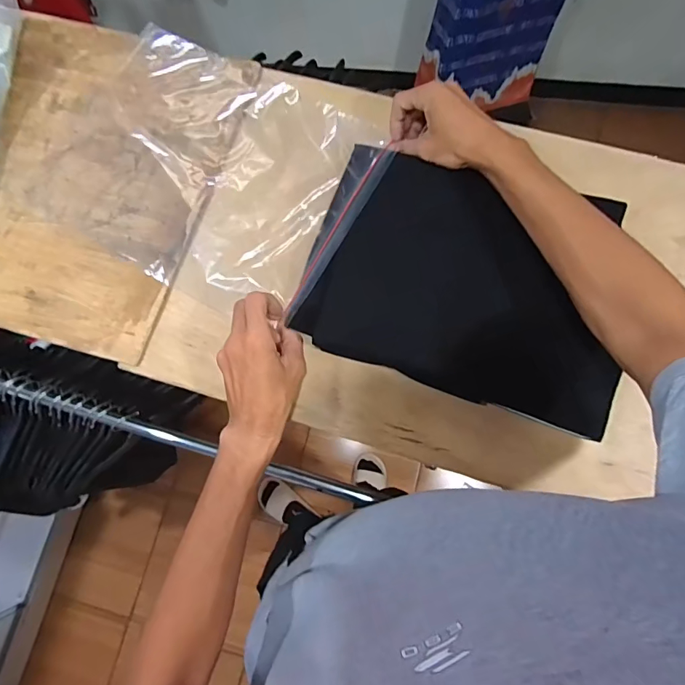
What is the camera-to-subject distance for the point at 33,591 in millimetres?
1284

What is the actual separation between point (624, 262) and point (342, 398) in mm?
298

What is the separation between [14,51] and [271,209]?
16.13 inches

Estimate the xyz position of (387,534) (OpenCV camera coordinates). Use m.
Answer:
(0.046, 0.196, 0.444)

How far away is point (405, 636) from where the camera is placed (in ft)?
0.879

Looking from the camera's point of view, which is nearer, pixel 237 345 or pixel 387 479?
pixel 237 345

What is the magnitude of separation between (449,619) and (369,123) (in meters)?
0.522

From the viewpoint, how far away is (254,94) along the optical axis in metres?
0.557

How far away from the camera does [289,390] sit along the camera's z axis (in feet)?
1.444

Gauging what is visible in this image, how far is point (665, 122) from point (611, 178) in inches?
62.26

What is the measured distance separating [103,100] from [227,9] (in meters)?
1.257

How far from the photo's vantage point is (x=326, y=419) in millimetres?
483

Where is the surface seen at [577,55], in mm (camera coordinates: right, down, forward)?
(841, -1028, 1558)

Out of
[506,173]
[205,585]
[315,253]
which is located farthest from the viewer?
[315,253]

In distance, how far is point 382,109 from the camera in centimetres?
55.6

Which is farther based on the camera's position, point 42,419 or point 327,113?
point 42,419

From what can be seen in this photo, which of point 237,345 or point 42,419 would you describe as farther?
point 42,419

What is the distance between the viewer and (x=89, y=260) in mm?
524

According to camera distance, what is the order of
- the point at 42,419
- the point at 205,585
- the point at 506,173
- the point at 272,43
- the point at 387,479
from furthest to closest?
the point at 272,43 → the point at 387,479 → the point at 42,419 → the point at 506,173 → the point at 205,585

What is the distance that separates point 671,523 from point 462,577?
0.148 m

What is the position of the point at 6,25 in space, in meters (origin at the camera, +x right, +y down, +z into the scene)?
(-0.426, -0.401, 0.550)

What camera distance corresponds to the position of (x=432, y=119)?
0.462 metres

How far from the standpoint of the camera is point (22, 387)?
2.224 ft
